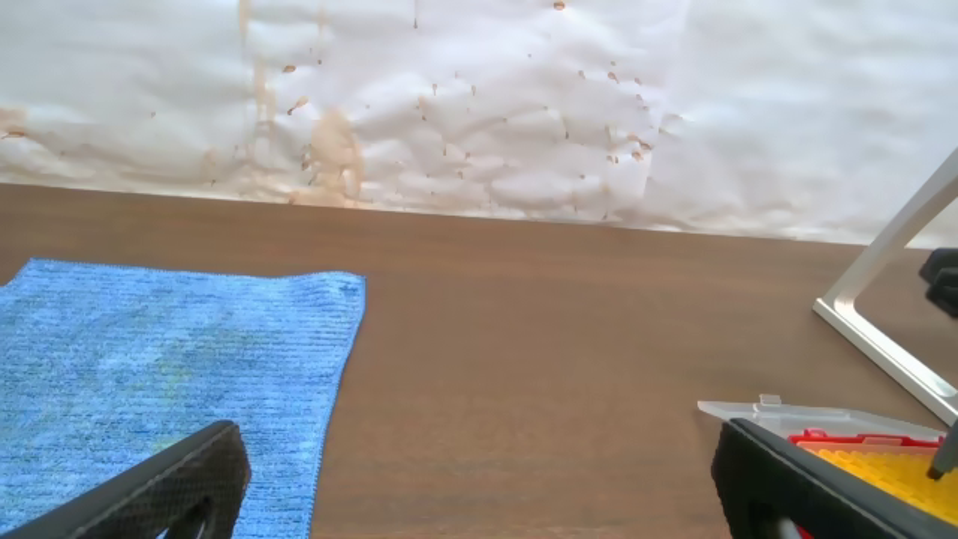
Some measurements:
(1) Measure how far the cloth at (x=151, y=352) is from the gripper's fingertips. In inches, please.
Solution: 13.1
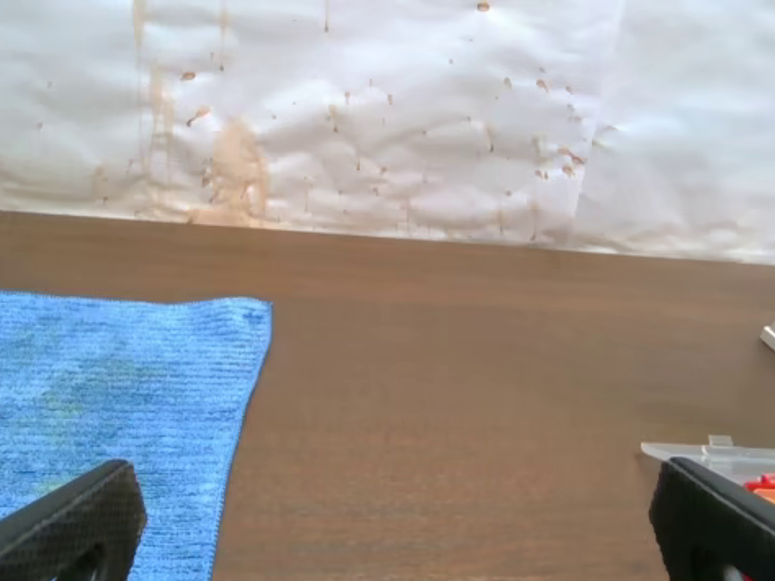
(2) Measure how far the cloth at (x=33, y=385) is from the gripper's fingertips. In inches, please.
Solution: 13.2
